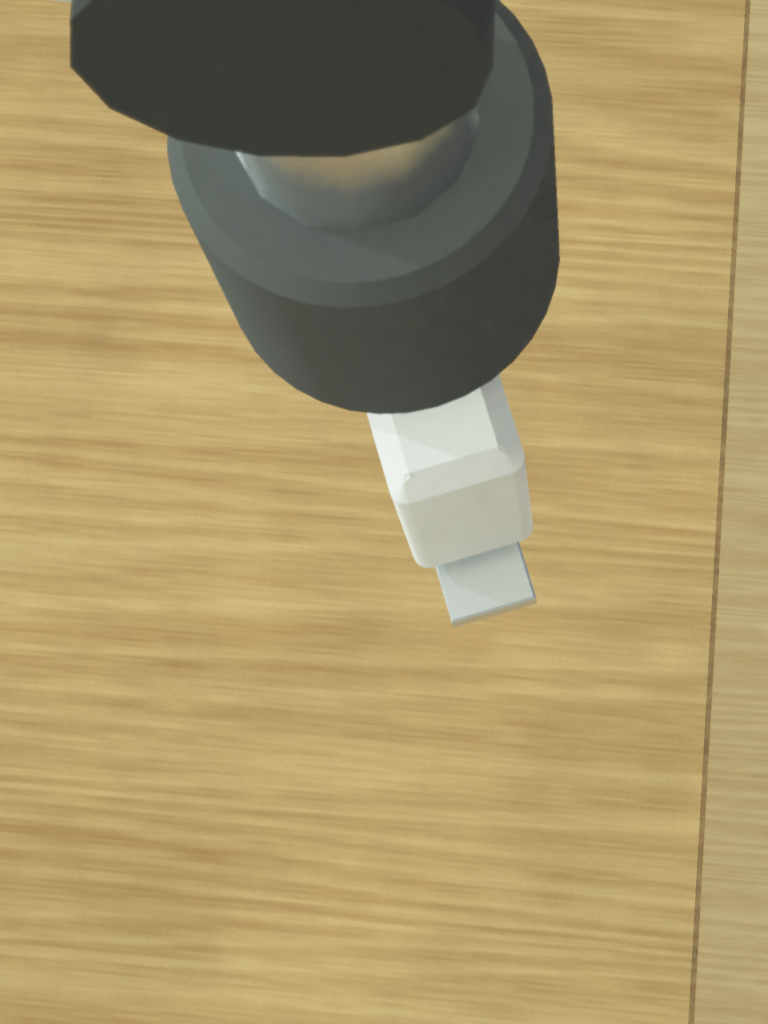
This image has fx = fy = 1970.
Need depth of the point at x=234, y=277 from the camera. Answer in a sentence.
It's roughly 320 mm from the lens.

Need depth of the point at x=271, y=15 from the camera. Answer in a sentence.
It's roughly 230 mm from the lens.

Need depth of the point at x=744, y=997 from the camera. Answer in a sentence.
It's roughly 1210 mm from the lens.

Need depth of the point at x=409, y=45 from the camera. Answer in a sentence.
It's roughly 236 mm from the lens.

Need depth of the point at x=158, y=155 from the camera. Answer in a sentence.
It's roughly 717 mm from the lens.

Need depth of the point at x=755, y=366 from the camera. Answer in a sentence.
It's roughly 1315 mm from the lens.

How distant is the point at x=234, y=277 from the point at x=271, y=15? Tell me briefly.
Looks like 92 mm.

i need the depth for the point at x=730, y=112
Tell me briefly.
About 707 mm from the camera.

